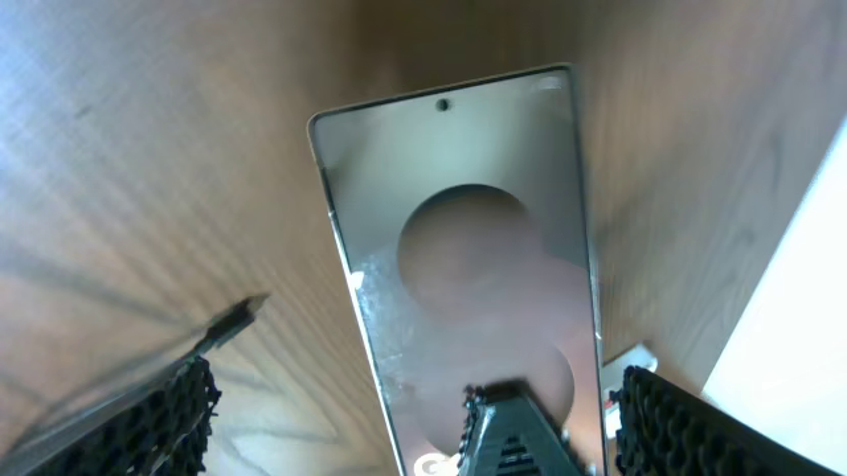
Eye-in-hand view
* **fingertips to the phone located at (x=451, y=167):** 6.0 centimeters
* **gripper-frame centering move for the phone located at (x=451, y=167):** 0.8 centimeters right, then 3.7 centimeters up
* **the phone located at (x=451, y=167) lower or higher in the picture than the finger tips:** higher
